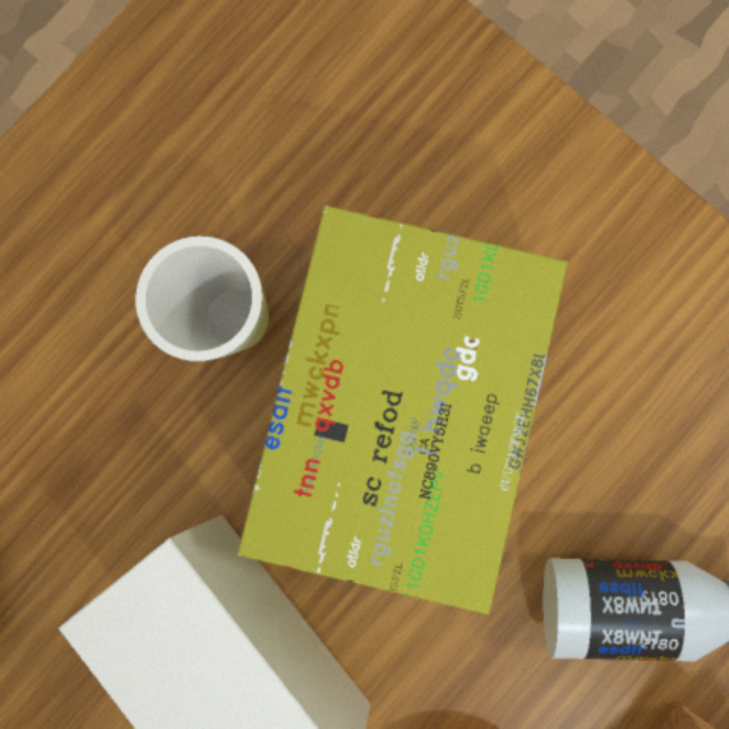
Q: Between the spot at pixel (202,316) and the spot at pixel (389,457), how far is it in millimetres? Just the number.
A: 148
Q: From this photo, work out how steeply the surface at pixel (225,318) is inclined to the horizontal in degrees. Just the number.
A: 0
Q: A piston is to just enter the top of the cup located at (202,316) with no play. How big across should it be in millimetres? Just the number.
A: 49
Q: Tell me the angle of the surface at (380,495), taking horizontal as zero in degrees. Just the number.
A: 0
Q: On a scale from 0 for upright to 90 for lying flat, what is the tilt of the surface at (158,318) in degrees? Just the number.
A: 9
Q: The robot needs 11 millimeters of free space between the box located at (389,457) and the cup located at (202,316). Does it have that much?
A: Yes.
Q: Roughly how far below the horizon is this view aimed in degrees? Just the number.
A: 83
